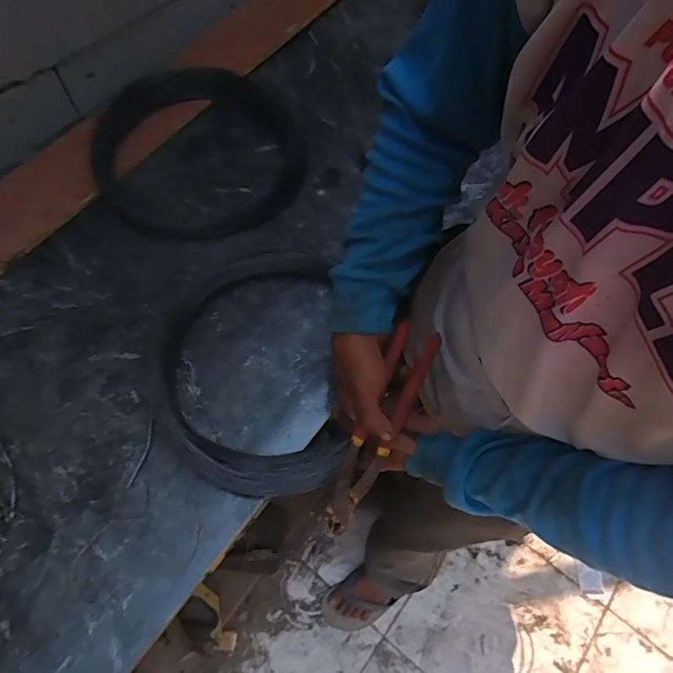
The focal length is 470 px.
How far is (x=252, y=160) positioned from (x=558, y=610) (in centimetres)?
122.5

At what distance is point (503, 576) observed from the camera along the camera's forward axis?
46.12 inches

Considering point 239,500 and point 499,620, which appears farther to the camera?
point 499,620

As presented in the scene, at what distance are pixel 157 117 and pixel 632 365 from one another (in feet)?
2.354

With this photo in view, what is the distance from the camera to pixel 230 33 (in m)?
0.796

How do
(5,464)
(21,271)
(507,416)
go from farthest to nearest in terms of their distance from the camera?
(21,271) → (5,464) → (507,416)

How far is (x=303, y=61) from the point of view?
810 mm

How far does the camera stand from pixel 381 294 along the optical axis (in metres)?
0.438

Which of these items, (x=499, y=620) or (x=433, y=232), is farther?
(x=499, y=620)

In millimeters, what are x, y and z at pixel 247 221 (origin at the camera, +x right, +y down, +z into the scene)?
(-125, -161, 658)

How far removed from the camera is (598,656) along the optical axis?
1.107 m

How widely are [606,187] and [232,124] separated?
25.27 inches

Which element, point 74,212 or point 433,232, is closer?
point 433,232

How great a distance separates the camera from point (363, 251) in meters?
0.428

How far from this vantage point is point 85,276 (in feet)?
2.000

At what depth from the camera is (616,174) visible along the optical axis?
0.222m

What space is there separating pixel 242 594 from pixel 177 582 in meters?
0.715

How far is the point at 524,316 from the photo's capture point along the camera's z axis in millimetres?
325

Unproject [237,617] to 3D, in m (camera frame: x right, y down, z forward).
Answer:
(-0.234, 0.663, 1.107)

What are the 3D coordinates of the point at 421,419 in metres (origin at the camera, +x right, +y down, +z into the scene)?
(0.085, 0.083, 0.469)

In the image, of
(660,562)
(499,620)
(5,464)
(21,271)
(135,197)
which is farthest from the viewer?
(499,620)

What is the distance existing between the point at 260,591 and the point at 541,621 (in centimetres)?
68.3

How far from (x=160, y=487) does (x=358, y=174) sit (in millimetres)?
502
